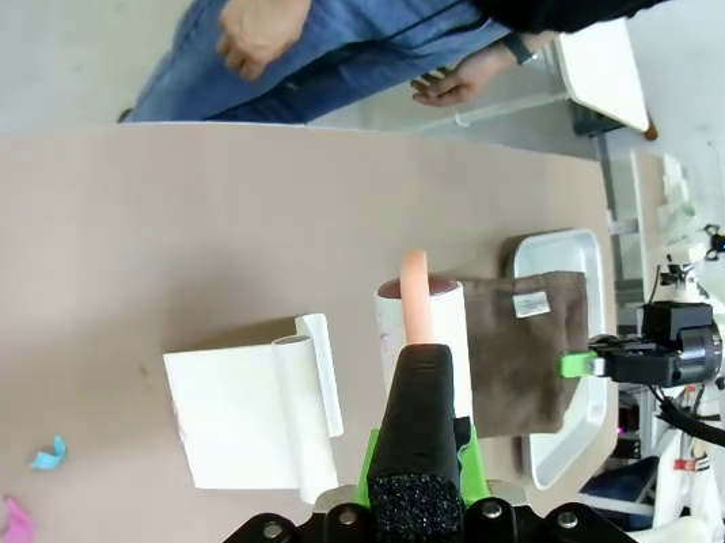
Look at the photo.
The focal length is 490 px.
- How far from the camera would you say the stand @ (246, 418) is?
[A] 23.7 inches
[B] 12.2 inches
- [B] 12.2 inches
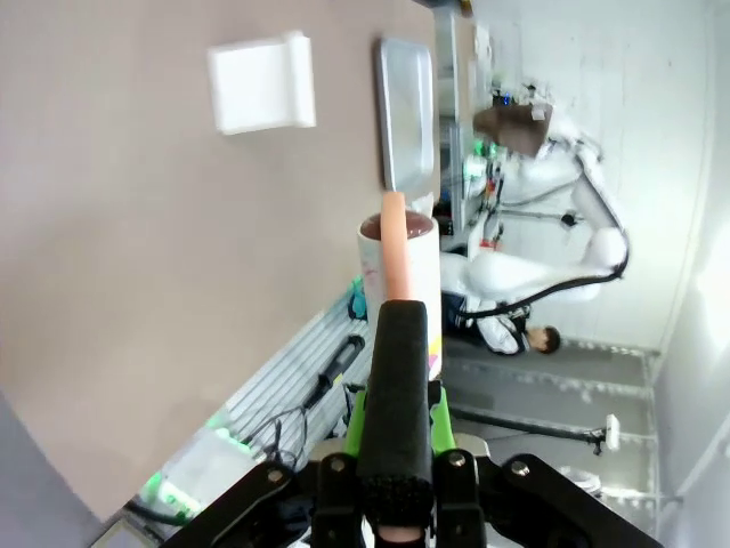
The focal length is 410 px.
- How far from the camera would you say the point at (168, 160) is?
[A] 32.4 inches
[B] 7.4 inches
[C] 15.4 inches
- [C] 15.4 inches
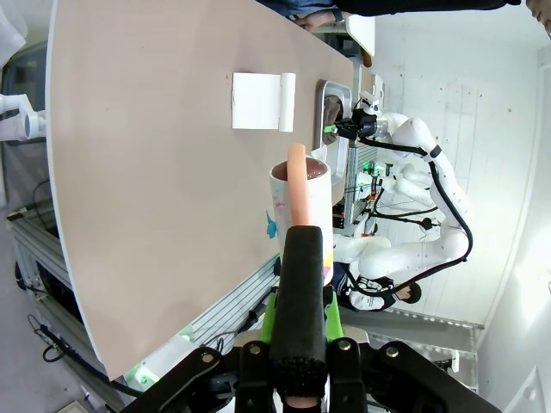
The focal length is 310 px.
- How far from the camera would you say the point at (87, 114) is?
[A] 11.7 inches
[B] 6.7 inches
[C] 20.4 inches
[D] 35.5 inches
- [A] 11.7 inches
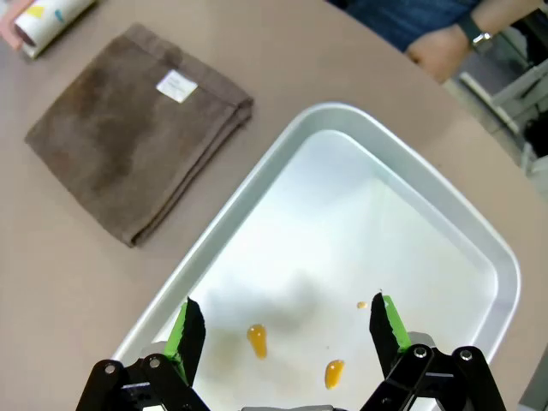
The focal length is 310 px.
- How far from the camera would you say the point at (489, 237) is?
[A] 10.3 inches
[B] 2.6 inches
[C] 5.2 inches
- [A] 10.3 inches
